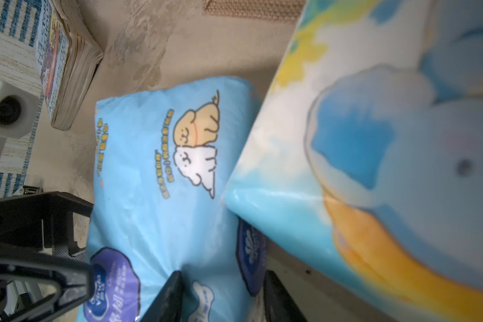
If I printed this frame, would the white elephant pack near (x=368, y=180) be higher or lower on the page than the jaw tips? Higher.
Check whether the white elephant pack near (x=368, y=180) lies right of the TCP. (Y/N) Y.
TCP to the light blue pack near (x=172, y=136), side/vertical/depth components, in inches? 1.0 inches left, 2.4 inches up, 1.1 inches forward.
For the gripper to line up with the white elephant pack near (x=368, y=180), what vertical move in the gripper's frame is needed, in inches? 2.5 inches up.
